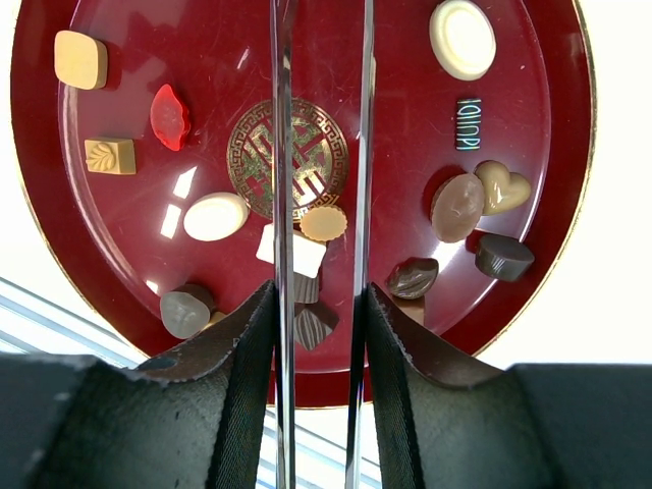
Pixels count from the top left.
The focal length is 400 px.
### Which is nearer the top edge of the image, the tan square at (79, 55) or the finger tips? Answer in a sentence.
The tan square at (79, 55) is closer to the top edge than the finger tips.

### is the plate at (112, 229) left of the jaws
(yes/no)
yes

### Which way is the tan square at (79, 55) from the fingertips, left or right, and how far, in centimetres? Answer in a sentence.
Lining my fingers up with the tan square at (79, 55) takes a sideways move of 13.0 cm left.

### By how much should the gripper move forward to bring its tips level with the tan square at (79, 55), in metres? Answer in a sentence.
Projected onto the approach axis, the distance from the fingertips to the tan square at (79, 55) comes to 0.129 m.

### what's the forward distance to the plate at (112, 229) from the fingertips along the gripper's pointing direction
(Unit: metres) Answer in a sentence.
Moving straight along its axis, the tool tip reaches the level of the plate at (112, 229) after 0.086 m.

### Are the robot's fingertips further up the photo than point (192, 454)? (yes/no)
Yes.

